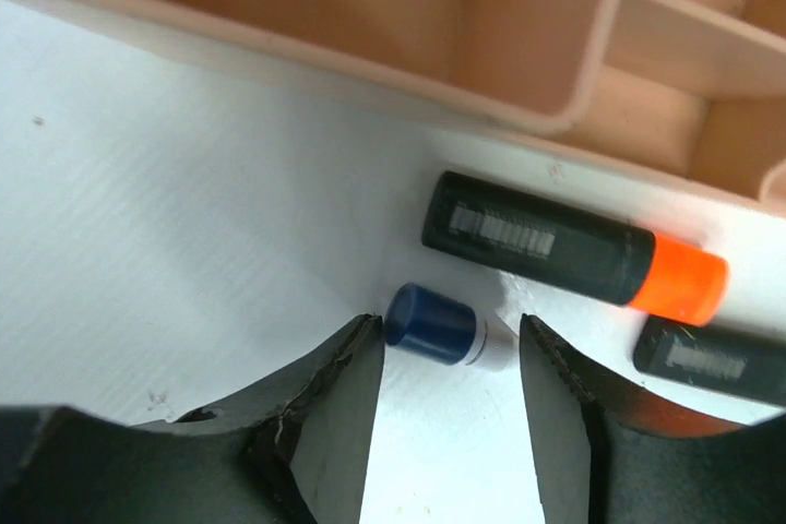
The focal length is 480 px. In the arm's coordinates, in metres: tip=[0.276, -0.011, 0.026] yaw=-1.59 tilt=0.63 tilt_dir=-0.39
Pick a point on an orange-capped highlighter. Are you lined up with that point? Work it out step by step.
Orange-capped highlighter: at (555, 249)
Spot straight below the gripper: (450, 325)
Offset right in the picture ~ 0.032 m
Offset up in the picture ~ 0.024 m
Picture right, in the arm's axes = (cos(yaw), sin(yaw)) = (cos(-1.59), sin(-1.59)) = (-0.019, -1.000)
Picture up, in the arm's axes = (-sin(yaw), cos(yaw)) = (1.000, -0.019)
Move = offset right * picture right + offset up * picture up = 0.032 * (-0.019, -1.000) + 0.024 * (1.000, -0.019) = (0.023, -0.032) m
Goal = tip + move = (0.276, -0.011) + (0.023, -0.032) = (0.299, -0.043) m
Length of the move = sqrt(0.023**2 + (-0.032)**2) = 0.039 m
Lined up (within 0.02 m)? 0.039 >= 0.02, so no
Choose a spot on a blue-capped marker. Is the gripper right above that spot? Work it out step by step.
Blue-capped marker: at (431, 325)
Spot straight below the gripper: (450, 325)
Offset right in the picture ~ -0.008 m
Offset up in the picture ~ 0.005 m
Picture right, in the arm's axes = (cos(yaw), sin(yaw)) = (cos(-1.59), sin(-1.59)) = (-0.019, -1.000)
Picture up, in the arm's axes = (-sin(yaw), cos(yaw)) = (1.000, -0.019)
Move = offset right * picture right + offset up * picture up = -0.008 * (-0.019, -1.000) + 0.005 * (1.000, -0.019) = (0.005, 0.008) m
Goal = tip + move = (0.276, -0.011) + (0.005, 0.008) = (0.281, -0.003) m
Length of the move = sqrt(0.005**2 + 0.008**2) = 0.009 m
Lined up (within 0.02 m)? 0.009 < 0.02, so yes
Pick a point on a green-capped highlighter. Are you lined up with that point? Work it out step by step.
Green-capped highlighter: at (750, 366)
Spot straight below the gripper: (450, 325)
Offset right in the picture ~ 0.113 m
Offset up in the picture ~ -0.026 m
Picture right, in the arm's axes = (cos(yaw), sin(yaw)) = (cos(-1.59), sin(-1.59)) = (-0.019, -1.000)
Picture up, in the arm's axes = (-sin(yaw), cos(yaw)) = (1.000, -0.019)
Move = offset right * picture right + offset up * picture up = 0.113 * (-0.019, -1.000) + (-0.026) * (1.000, -0.019) = (-0.028, -0.113) m
Goal = tip + move = (0.276, -0.011) + (-0.028, -0.113) = (0.248, -0.124) m
Length of the move = sqrt((-0.028)**2 + (-0.113)**2) = 0.116 m
Lined up (within 0.02 m)? 0.116 >= 0.02, so no
